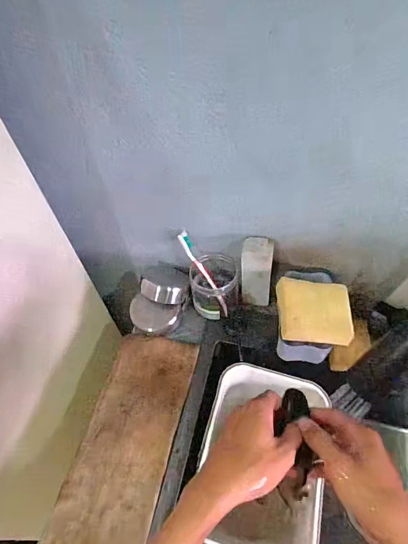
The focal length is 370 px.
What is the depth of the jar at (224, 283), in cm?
70.6
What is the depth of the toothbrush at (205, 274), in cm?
69.3
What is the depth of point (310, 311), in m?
0.579
